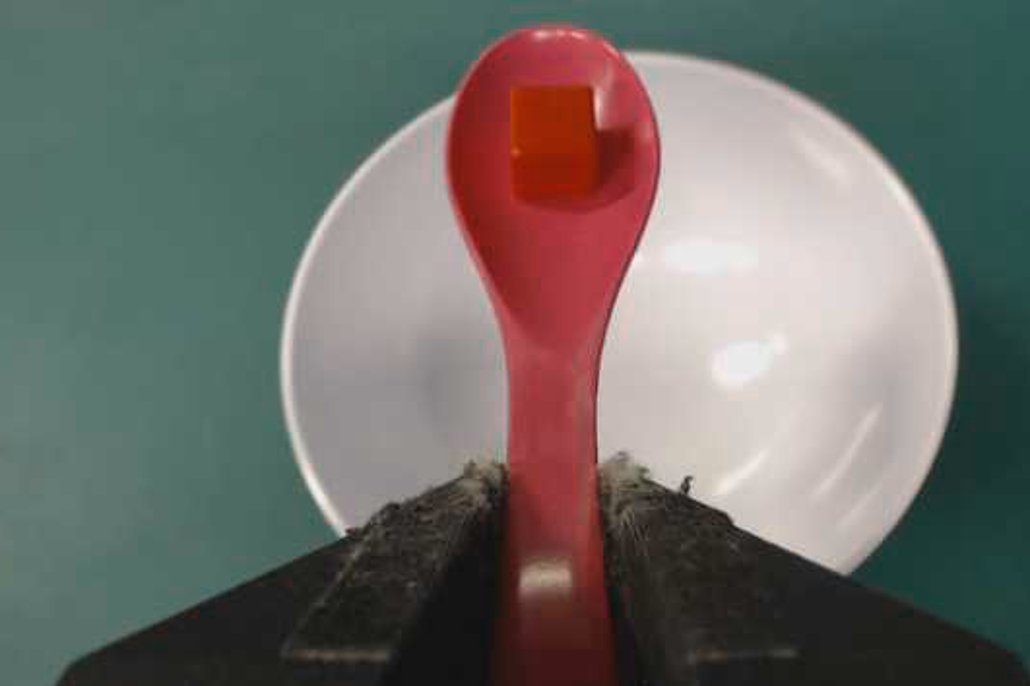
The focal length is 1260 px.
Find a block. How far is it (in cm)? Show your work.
Pixel: (551, 138)
Edges: (556, 86), (556, 202)
Span in the image = 202 - 86 = 116 px
Physical span ≈ 1.5 cm
Depth = focal length · physical span / span in the image = 1260 · 1.5 / 116 = 16.3 cm
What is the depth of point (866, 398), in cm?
30.5
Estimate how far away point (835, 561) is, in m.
0.264
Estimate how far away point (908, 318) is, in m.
0.295
